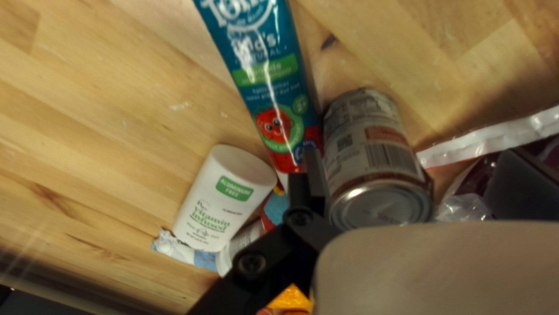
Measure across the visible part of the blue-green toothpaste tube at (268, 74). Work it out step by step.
Actual span ≈ 4.0 cm
Edge pixels: (238, 90), (301, 58)
Span in pixels = √((301 − 238)² + (90 − 58)²) = 71 px
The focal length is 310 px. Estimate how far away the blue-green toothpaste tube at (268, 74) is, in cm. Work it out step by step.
Distance from the camera = focal length × actual span ÷ span in pixels = 310 × 4.0 ÷ 71 = 17.5 cm
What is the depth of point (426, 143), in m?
0.230
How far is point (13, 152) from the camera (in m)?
0.267
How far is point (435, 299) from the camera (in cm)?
6.1
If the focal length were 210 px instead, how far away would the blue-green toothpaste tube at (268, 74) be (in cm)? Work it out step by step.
Distance from the camera = focal length × actual span ÷ span in pixels = 210 × 4.0 ÷ 71 = 11.8 cm
